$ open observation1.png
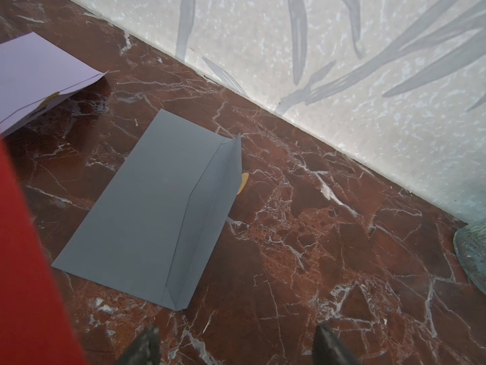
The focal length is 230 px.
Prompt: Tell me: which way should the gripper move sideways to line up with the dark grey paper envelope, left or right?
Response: left

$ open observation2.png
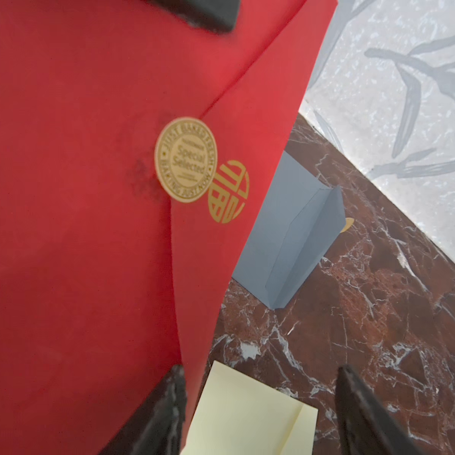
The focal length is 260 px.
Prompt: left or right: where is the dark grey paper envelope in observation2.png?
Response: right

